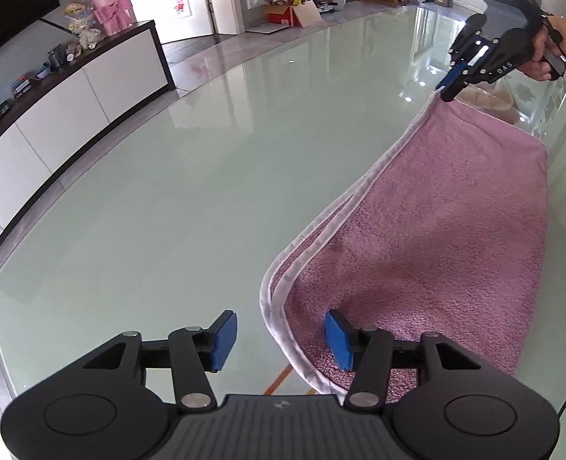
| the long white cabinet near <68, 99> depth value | 36.2 inches. |
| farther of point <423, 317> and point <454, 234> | Point <454, 234>. |
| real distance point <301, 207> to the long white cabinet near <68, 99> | 52.6 inches. |
